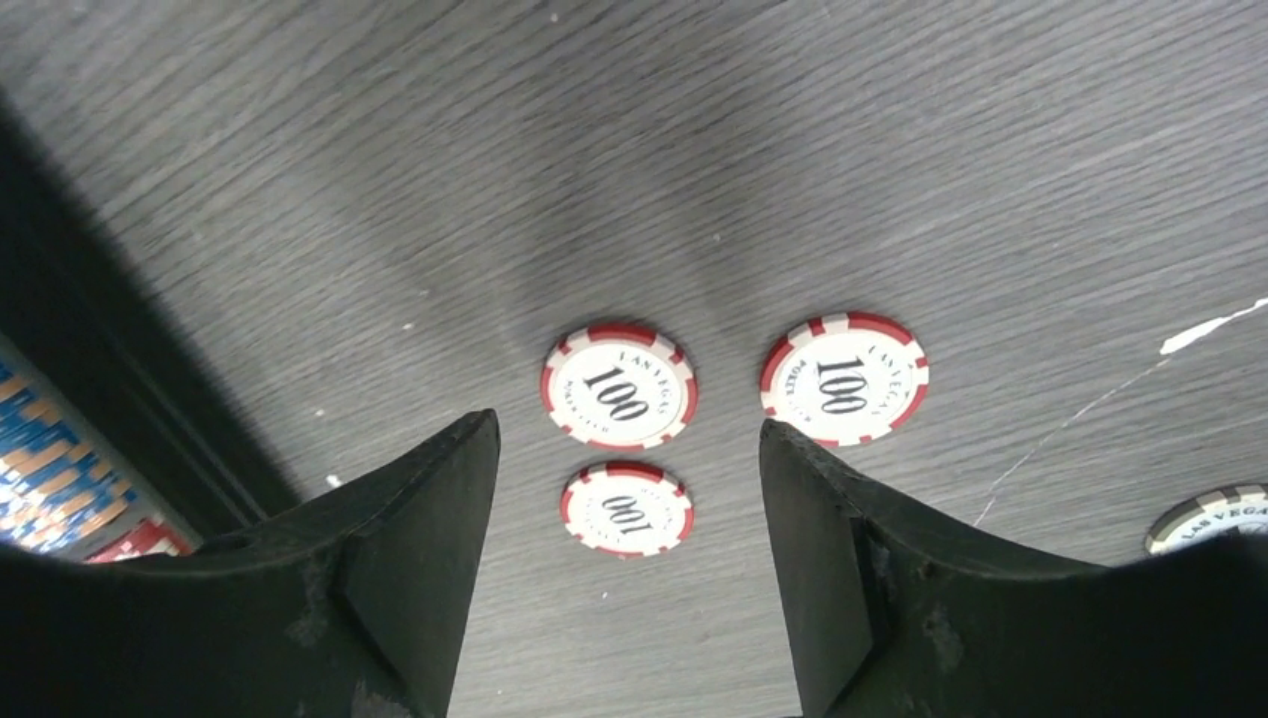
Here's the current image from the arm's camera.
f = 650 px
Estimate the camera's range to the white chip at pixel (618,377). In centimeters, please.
16.3
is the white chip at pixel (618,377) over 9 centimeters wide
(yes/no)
No.
